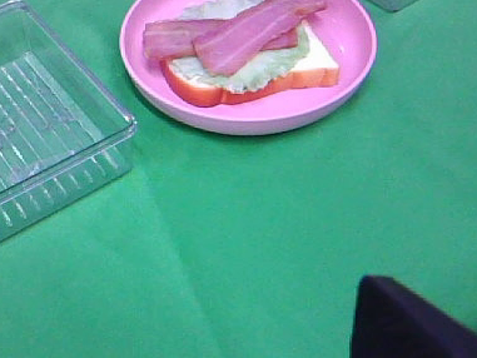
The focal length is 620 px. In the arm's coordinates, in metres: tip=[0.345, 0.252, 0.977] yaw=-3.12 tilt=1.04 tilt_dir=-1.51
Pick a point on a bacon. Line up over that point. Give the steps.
Bacon: pixel (225, 49)
Going straight down, the gripper lands: below the image
Error right in the image ≈ 0.044 m
Error up in the image ≈ 0.328 m
Image right, in the arm's axes = (cos(yaw), sin(yaw)) = (cos(-3.12), sin(-3.12)) = (-1.000, -0.022)
Image up, in the arm's axes = (-sin(yaw), cos(yaw)) = (0.022, -1.000)
Move = error right × image right + error up × image up = 0.044 × (-1.000, -0.022) + 0.328 × (0.022, -1.000) = (-0.037, -0.329) m
Goal = tip + move = (0.345, 0.252) + (-0.037, -0.329) = (0.308, -0.077) m
Length of the move = √((-0.037)² + (-0.329)²) = 0.331 m
Already lined up (within 0.02 m)? 0.331 ≥ 0.02, so no
